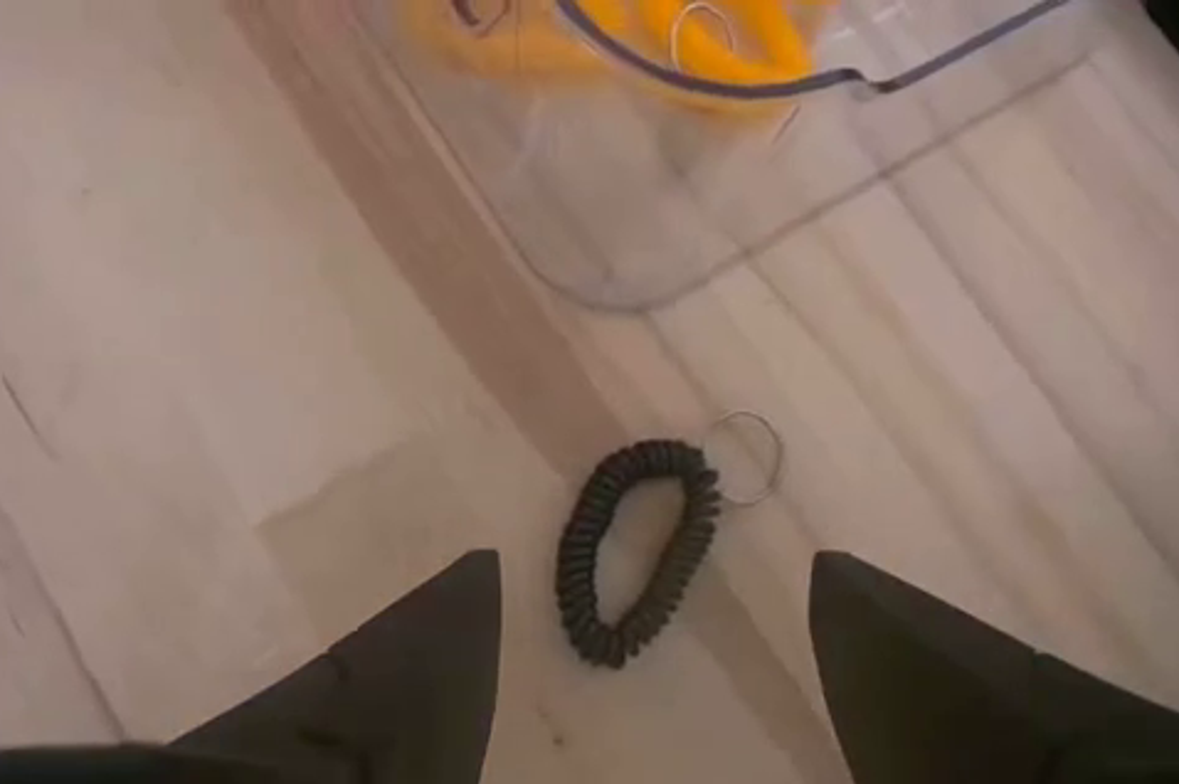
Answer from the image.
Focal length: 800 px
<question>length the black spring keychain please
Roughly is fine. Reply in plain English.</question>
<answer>Around 7 centimetres, longest side.</answer>
